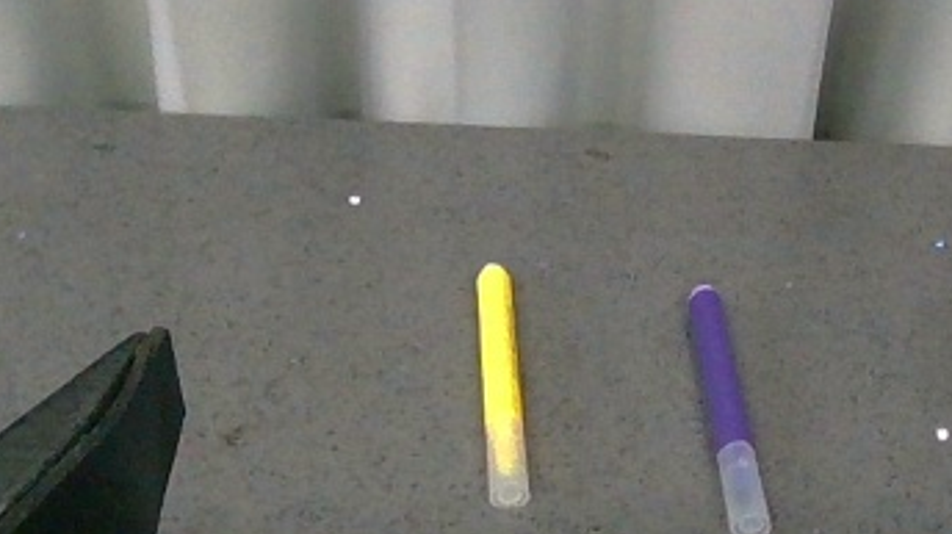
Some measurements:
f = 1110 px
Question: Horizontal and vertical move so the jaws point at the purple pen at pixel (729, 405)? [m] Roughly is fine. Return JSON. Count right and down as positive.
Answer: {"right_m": 0.08, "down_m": 0.25}

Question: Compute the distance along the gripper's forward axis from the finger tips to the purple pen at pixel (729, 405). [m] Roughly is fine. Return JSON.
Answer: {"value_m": 0.26}

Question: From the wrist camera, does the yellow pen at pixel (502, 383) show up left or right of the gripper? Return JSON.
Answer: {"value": "left"}

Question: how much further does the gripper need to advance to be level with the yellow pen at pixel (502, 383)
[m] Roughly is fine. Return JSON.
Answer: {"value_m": 0.28}

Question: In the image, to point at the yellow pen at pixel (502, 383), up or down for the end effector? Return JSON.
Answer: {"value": "down"}

